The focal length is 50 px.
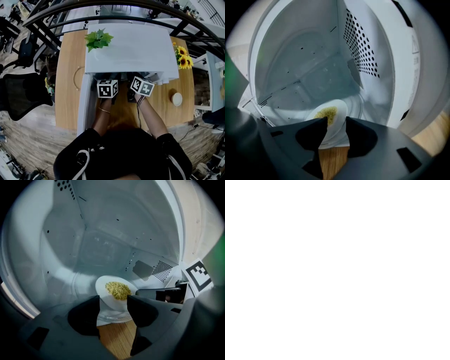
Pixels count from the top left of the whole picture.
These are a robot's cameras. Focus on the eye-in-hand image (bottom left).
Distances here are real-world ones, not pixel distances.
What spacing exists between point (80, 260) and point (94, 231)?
0.495 ft

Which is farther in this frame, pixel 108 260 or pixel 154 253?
pixel 108 260

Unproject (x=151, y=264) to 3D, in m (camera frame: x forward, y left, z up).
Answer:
(0.203, -0.162, 0.021)

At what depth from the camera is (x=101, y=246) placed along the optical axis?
0.26 meters

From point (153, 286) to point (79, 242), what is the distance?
348mm

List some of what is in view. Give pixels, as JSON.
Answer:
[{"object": "plate", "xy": [105, 293]}]

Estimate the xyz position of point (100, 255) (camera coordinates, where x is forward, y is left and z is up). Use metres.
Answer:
(0.276, 0.071, 0.076)

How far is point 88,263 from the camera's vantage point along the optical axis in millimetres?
265

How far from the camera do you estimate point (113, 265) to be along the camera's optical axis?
0.33 m

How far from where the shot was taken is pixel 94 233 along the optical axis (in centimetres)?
20.8

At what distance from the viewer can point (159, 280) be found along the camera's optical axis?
163 millimetres

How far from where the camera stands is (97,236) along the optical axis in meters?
0.22

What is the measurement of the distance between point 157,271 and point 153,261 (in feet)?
0.15

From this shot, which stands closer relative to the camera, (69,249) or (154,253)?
(69,249)

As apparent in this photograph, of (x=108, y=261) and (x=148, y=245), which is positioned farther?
(x=108, y=261)

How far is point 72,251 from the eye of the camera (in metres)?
0.16

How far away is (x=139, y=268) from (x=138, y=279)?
53 millimetres

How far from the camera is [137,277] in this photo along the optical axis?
0.26 metres
